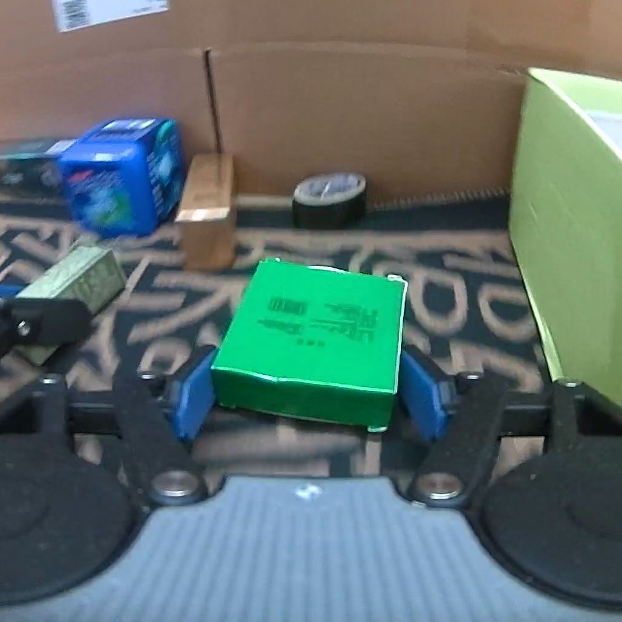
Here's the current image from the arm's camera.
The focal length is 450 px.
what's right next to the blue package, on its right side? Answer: a small upright brown box
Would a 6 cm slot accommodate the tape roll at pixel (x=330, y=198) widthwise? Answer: Yes.
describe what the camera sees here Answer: A gripper with blue pads is around a green box on a dark cloth with tan lettering, with other boxes, a blue package and a roll of tape nearby and cardboard behind.
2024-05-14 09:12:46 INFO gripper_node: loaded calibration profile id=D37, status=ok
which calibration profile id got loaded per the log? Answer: D37
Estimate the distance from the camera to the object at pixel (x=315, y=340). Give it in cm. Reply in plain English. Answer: 13.1 cm.
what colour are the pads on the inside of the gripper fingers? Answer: blue
